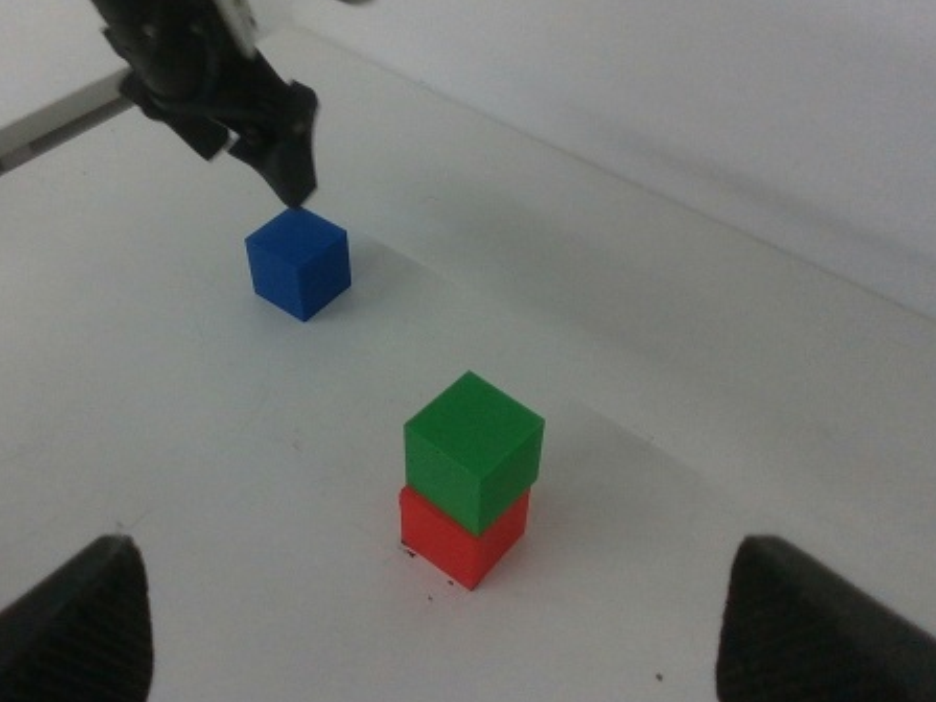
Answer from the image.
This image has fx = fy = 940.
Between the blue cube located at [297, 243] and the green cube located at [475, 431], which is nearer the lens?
That would be the green cube.

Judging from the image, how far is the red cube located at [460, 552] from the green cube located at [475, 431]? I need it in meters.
My estimate is 0.082 m.

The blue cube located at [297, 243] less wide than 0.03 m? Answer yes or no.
No.

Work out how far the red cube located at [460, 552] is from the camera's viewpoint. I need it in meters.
About 0.500 m from the camera.

